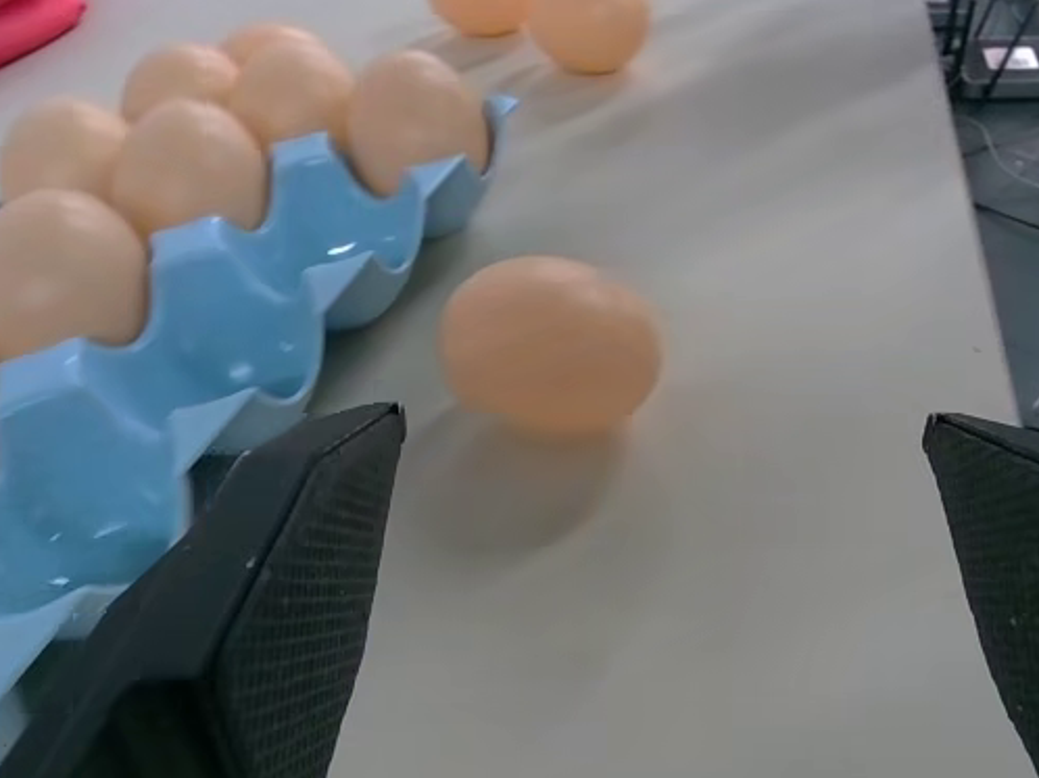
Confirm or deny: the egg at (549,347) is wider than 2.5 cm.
Yes.

